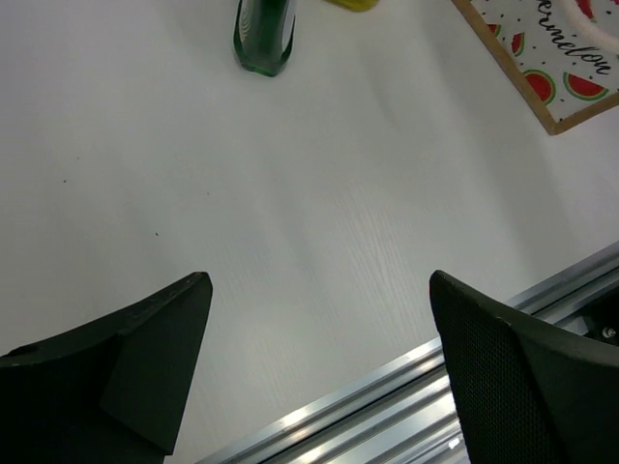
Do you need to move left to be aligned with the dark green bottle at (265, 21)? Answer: Yes.
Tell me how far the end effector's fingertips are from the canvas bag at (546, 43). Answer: 0.399 m in a straight line.
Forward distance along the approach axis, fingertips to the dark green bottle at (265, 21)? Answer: About 0.225 m.
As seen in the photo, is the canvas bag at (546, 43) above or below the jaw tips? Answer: In the photo, the canvas bag at (546, 43) is above the jaw tips.
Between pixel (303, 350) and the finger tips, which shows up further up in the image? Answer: The finger tips are further up in the image.
